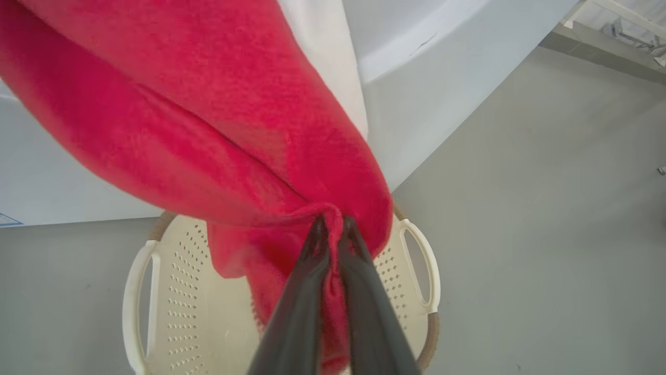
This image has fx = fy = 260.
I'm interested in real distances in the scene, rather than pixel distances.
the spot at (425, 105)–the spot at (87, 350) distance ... 49.0 centimetres
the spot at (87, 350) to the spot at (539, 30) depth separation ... 9.6 centimetres
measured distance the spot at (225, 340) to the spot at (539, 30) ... 47.2 centimetres
